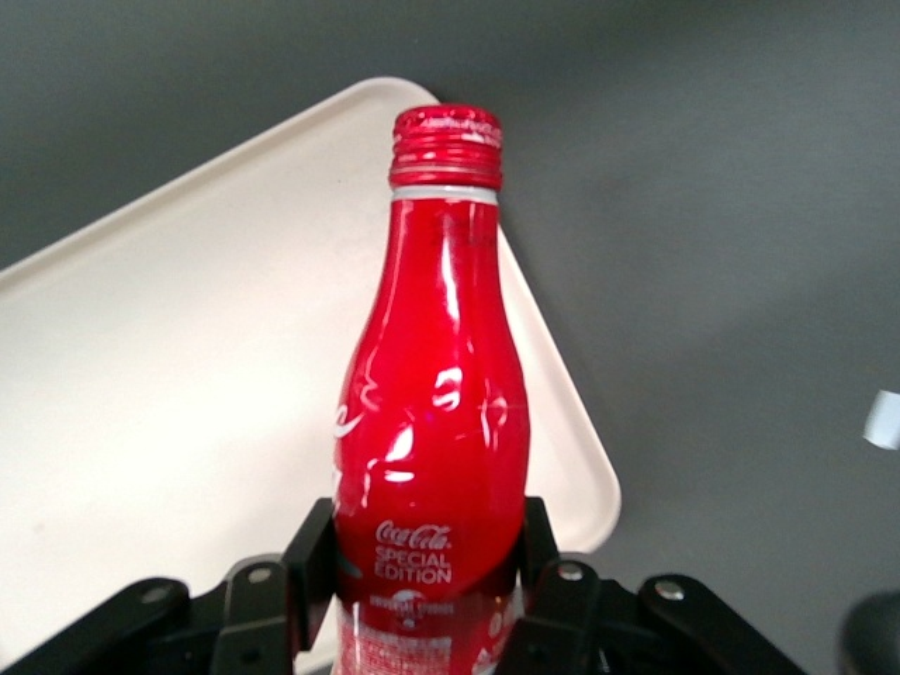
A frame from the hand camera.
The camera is 28.3 centimeters above the table.
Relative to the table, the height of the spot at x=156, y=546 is 0.0 centimeters.
